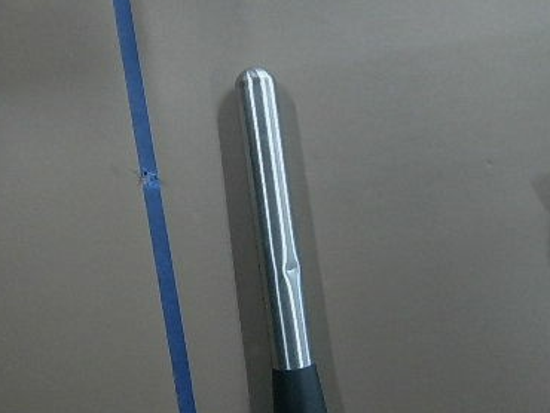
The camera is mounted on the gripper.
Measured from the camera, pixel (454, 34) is 43.2 centimetres away.
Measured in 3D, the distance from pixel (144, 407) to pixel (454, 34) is 29.1 centimetres.
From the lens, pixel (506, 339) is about 43.5 centimetres away.
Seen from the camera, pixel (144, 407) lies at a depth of 40.0 centimetres.
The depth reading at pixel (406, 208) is 42.6 centimetres.
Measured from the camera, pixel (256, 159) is 39.9 centimetres away.
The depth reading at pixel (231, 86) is 41.0 centimetres.
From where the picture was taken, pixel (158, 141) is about 40.3 centimetres away.
